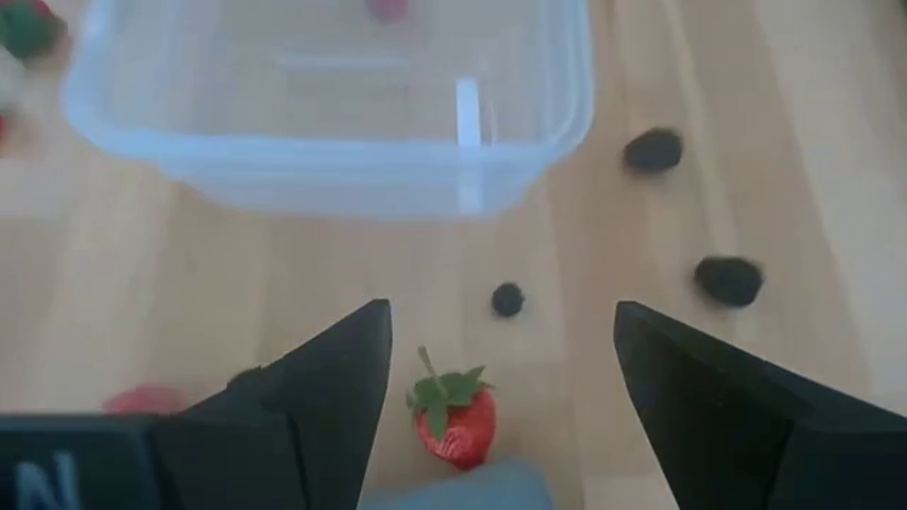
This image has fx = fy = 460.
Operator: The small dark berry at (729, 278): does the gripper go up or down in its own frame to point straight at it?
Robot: down
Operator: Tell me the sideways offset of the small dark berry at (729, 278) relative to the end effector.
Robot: right 4.5 inches
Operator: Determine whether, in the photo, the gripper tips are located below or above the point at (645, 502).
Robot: above
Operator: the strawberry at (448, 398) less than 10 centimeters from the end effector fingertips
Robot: yes
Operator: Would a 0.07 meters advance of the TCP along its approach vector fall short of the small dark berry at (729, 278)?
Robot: yes
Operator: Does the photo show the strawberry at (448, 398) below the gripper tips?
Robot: yes
